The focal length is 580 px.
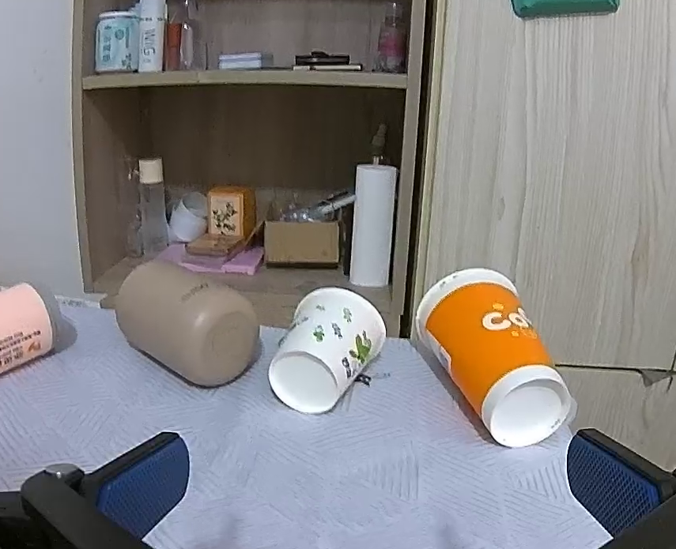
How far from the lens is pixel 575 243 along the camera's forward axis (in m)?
0.708

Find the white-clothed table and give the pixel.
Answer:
[350,490]

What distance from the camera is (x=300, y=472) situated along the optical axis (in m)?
0.343

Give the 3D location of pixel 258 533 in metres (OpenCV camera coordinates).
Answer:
(-0.043, 0.136, 0.290)

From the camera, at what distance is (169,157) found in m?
1.055

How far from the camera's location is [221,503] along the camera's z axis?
310 millimetres

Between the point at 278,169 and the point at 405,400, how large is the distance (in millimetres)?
704

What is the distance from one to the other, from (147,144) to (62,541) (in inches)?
40.92

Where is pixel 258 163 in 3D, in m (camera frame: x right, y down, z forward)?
(-0.144, -0.200, 1.051)

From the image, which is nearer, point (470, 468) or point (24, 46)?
point (470, 468)

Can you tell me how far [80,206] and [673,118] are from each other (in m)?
0.831

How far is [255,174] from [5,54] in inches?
26.00

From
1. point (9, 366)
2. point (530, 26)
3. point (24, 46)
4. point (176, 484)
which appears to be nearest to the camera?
point (176, 484)

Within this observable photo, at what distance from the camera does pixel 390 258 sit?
34.57 inches

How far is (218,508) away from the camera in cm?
30.7

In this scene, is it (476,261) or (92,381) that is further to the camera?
(476,261)

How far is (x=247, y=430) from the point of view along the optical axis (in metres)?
0.381

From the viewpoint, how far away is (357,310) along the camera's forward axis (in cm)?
44.0
